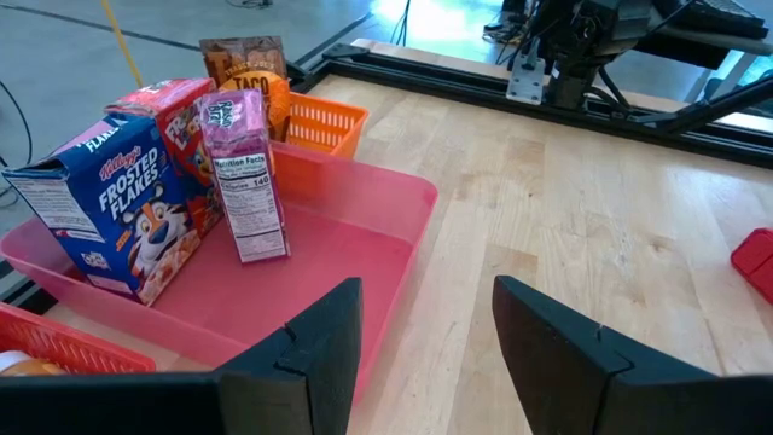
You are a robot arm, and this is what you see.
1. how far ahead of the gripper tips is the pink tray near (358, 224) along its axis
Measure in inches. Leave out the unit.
10.1
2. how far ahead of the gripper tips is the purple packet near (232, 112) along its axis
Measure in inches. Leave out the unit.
7.0
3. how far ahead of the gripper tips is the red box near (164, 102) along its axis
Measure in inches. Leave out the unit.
7.5
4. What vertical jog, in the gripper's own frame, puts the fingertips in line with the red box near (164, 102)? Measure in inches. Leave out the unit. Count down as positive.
-1.6
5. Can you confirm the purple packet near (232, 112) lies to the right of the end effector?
no
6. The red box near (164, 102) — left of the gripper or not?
yes
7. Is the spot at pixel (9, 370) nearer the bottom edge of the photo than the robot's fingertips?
yes
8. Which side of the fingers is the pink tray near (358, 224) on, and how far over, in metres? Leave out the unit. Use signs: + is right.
-0.041
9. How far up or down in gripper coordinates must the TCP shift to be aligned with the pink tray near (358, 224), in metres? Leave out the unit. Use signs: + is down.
0.076
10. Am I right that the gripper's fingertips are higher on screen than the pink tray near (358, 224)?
no
